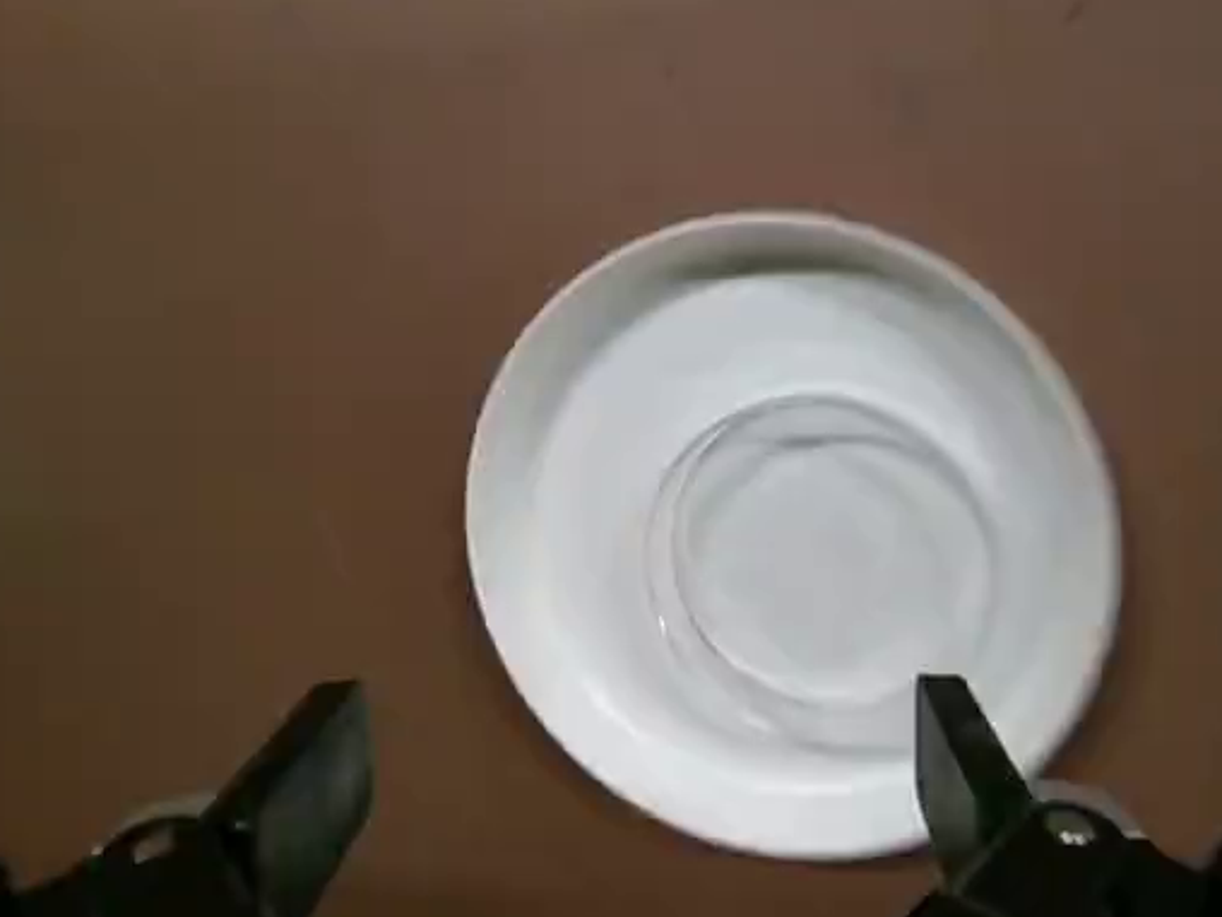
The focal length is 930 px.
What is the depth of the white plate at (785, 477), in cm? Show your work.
True span ≈ 19.2 cm
Edge pixels: (526, 696), (1058, 368)
Span in pixels = √((1058 - 526)² + (696 - 368)²) = 625 px
Distance = focal length × true span / span in pixels = 930 × 19.2 / 625 = 28.6 cm
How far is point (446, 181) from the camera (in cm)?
30.3
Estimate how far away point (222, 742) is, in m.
0.354
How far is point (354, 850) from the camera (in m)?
0.342
